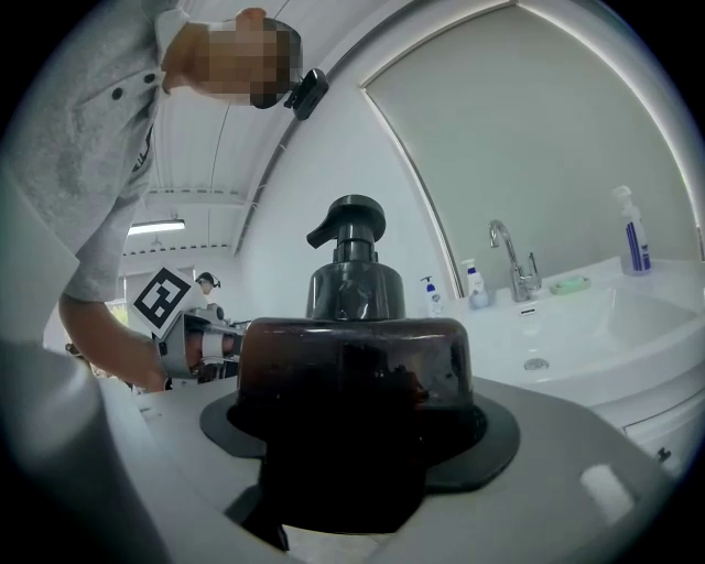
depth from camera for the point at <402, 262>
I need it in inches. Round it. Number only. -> 29
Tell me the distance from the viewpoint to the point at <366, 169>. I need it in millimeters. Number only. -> 824
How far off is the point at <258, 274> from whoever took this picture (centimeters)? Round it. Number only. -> 228
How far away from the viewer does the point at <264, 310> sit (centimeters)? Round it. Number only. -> 225
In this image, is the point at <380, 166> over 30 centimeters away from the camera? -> yes
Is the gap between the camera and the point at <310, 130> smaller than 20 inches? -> no
